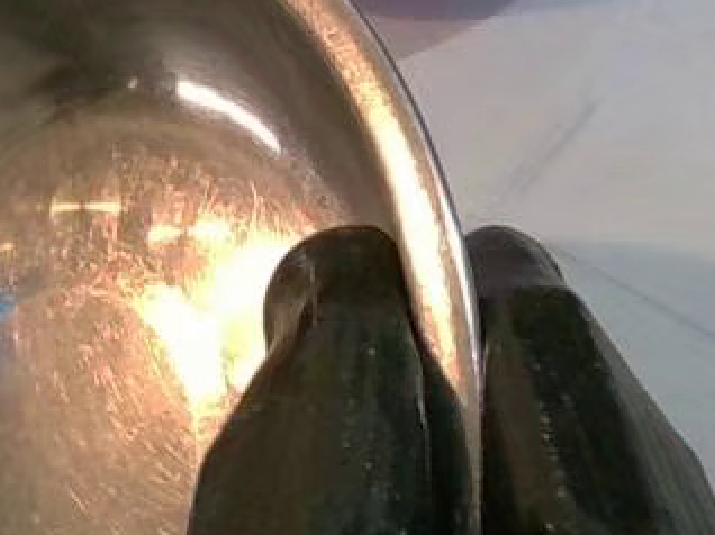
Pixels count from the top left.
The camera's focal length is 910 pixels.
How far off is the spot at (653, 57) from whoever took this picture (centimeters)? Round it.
19

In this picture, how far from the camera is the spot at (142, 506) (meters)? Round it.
0.13

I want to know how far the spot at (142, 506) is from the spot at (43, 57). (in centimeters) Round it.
7

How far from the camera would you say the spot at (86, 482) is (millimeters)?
133

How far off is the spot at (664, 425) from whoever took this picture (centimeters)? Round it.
7

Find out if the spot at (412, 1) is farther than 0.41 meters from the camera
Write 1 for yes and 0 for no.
0

